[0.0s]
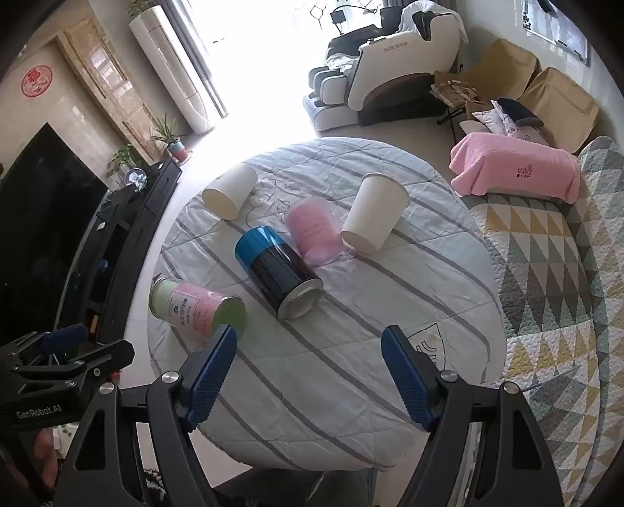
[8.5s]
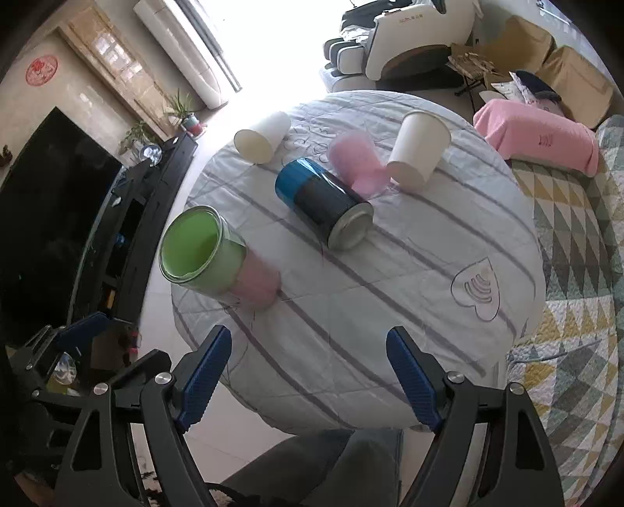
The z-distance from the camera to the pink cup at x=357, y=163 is 9.9 inches.
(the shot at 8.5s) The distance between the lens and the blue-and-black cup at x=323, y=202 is 9.2 inches.
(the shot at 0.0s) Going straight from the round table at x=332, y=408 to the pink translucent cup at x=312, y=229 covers 8.2 inches.
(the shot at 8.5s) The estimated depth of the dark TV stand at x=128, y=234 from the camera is 50.3 inches.
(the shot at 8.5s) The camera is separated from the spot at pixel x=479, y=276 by 8.3 inches.
